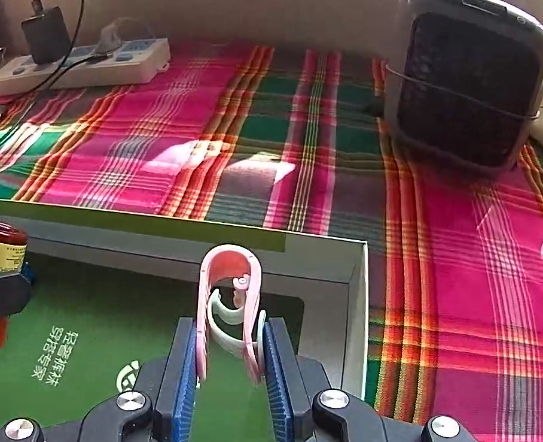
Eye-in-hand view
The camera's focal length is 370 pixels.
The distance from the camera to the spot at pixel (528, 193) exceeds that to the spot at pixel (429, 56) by 3.7 cm.
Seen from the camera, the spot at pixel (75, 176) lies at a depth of 24.9 cm.
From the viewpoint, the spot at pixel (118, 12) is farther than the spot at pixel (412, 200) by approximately 17.9 cm.
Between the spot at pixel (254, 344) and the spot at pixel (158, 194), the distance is 15.4 cm.
